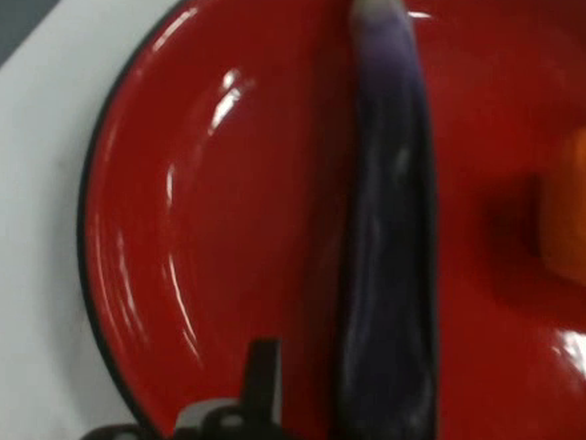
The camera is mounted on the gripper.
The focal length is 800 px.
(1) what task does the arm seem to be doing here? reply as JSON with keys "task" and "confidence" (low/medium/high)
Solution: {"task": "picking up or placing produce on a dish", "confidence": "medium"}
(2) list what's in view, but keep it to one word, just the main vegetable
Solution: eggplant
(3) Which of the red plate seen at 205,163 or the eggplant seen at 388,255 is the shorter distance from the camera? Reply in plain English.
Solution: From the camera's viewpoint, the closer of the red plate seen at 205,163 and the eggplant seen at 388,255 is the eggplant.
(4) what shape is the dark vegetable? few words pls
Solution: long, slender and nearly straight
